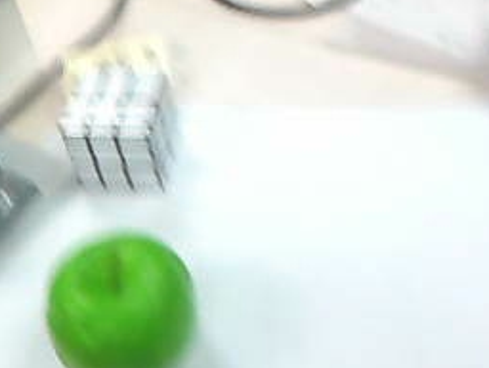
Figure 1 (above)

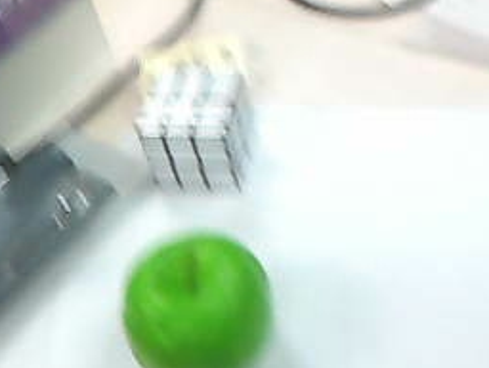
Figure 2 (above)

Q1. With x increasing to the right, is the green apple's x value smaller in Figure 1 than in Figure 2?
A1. yes

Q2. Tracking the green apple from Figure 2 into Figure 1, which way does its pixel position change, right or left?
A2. left

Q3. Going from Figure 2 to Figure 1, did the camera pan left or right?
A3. right

